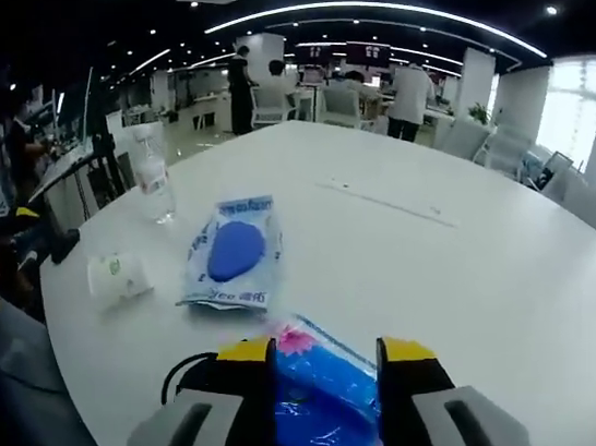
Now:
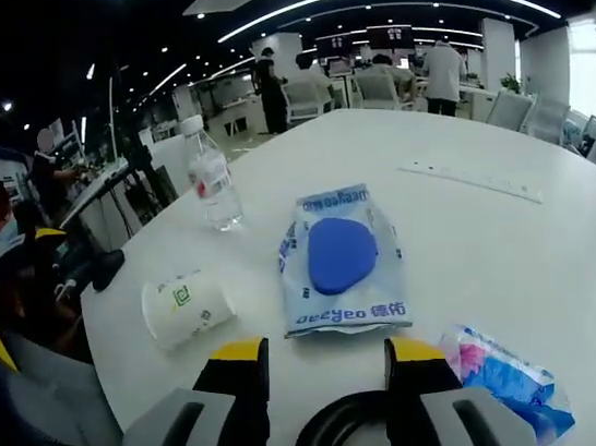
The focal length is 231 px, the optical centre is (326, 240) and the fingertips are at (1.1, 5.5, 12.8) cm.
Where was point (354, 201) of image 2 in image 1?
[260, 209]
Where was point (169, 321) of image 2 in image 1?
[105, 285]
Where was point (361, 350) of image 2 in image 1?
[228, 323]
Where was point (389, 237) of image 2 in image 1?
[274, 241]
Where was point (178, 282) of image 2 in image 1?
[114, 257]
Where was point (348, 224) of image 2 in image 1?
[248, 227]
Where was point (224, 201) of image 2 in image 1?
[161, 198]
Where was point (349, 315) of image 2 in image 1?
[222, 296]
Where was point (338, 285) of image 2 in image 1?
[224, 274]
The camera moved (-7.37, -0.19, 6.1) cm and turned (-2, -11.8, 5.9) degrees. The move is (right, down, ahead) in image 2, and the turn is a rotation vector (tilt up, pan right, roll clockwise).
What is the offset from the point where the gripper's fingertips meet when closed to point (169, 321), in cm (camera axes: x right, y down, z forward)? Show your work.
In image 1: (105, 285)
Lens distortion: too large to triangulate
Estimated depth ≈ 16.1 cm
Right of the camera ≈ -13.9 cm
Down from the camera ≈ 7.1 cm
Offset = (right, down, depth) - fingertips = (-13.9, 7.1, 16.1) - (1.1, 5.5, 12.8) = (-15.0, 1.6, 3.3) cm
Between the fingers? no
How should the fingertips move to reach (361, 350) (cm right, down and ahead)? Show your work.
In image 1: (228, 323)
Lens distortion: too large to triangulate
Estimated depth ≈ 17.4 cm
Right of the camera ≈ 2.9 cm
Down from the camera ≈ 9.1 cm
Offset = (right, down, depth) - fingertips = (2.9, 9.1, 17.4) - (1.1, 5.5, 12.8) = (1.8, 3.6, 4.6) cm
Between the fingers? no
